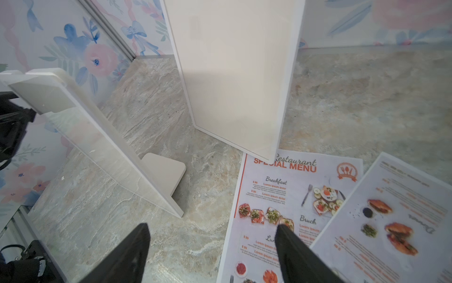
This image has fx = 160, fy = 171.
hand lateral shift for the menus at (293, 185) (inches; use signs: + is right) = +6
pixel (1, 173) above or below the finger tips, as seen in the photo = above
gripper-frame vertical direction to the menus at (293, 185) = down
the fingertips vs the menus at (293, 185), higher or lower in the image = lower
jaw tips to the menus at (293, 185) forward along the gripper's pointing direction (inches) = 7
